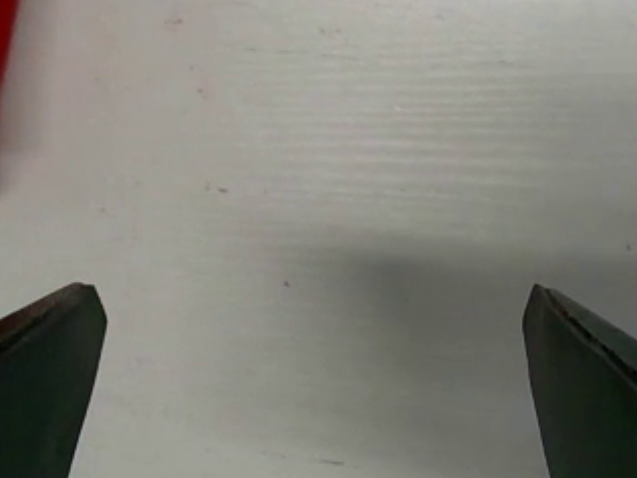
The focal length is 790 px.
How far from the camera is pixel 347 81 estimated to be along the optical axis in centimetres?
22.5

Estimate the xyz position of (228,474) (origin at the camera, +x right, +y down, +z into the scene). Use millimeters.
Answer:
(-31, 82, 278)

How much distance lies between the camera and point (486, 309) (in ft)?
0.76

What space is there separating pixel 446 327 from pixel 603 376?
131 mm

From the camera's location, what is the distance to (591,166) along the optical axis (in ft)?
0.69

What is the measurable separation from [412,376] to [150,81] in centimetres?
12.2

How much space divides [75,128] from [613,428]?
0.20m

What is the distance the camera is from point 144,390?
0.28 m

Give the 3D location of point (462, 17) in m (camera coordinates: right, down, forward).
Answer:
(0.039, -0.060, 0.210)

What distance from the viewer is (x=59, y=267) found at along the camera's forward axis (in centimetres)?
27.4

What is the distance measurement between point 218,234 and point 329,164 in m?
0.04

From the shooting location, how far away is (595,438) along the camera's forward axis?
0.11m

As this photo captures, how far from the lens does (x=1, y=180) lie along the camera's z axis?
27.1 cm

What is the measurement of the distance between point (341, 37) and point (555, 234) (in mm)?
82

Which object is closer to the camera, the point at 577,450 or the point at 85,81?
the point at 577,450

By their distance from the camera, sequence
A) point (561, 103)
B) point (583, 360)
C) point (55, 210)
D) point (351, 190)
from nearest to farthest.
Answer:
point (583, 360) → point (561, 103) → point (351, 190) → point (55, 210)

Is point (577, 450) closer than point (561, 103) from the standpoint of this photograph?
Yes

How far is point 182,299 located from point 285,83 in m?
0.08

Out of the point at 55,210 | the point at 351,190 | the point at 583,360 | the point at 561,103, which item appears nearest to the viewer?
the point at 583,360

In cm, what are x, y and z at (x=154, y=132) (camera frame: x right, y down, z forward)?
(-5.1, -3.3, 24.8)

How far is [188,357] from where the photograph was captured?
269mm

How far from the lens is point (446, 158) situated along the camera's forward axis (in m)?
0.22

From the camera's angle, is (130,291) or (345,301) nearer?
(345,301)
